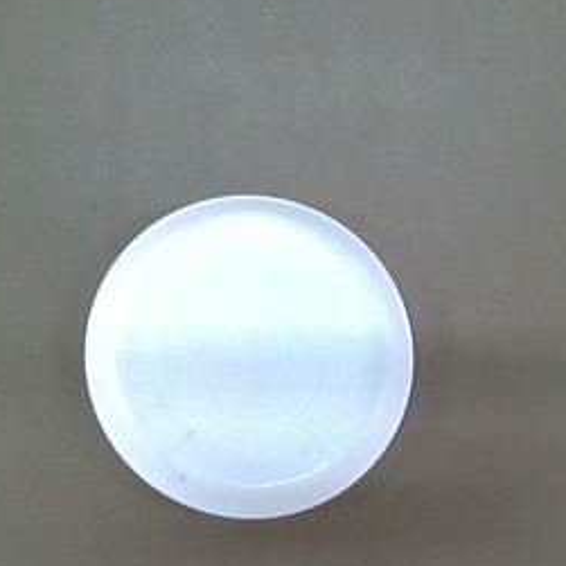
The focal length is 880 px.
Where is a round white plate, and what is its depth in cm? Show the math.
Position in the image: (249, 334)
Opposite edges: (86, 357), (411, 357)
Size in the image = 411 - 86 = 325 px
Physical size ≈ 18.4 cm
Distance from the camera = focal length · physical size / size in the image = 880 · 18.4 / 325 = 49.8 cm
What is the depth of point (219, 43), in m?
0.473
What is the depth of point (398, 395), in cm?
50.4
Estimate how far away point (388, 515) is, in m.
0.531
